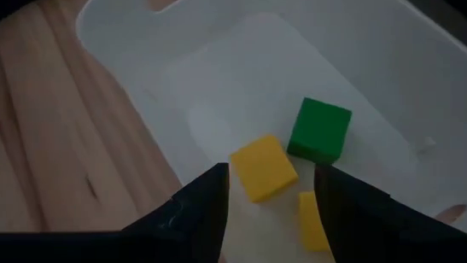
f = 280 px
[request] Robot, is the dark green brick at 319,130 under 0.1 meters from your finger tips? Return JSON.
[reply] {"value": true}
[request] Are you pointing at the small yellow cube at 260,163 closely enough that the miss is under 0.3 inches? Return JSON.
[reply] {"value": false}
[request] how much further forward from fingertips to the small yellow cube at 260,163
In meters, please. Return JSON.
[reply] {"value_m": 0.048}
